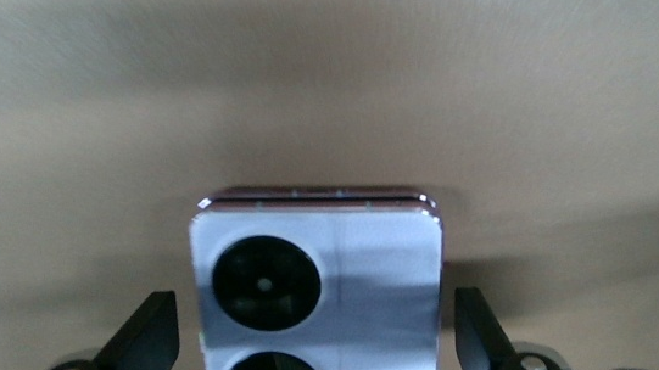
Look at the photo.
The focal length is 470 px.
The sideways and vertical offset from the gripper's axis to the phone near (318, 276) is 0.2 centimetres to the right and 1.6 centimetres up.
